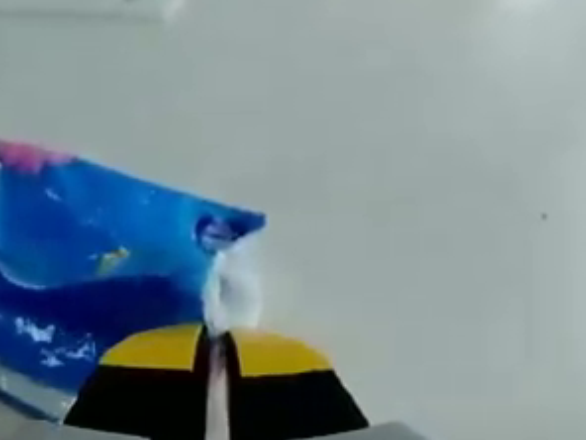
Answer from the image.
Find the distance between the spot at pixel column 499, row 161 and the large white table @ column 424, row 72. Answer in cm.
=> 8.1 cm
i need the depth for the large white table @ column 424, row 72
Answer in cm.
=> 25.6 cm
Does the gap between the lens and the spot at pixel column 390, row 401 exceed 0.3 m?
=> nope
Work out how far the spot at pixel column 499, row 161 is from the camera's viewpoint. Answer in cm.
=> 21.8 cm
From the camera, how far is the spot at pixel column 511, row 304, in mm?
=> 170 mm
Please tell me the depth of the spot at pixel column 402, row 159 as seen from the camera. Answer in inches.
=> 8.3 in
